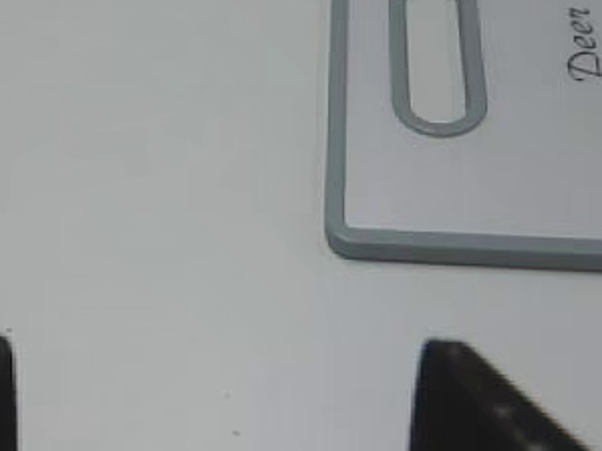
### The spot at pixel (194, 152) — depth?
~436 mm

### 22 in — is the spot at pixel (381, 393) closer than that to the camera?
yes

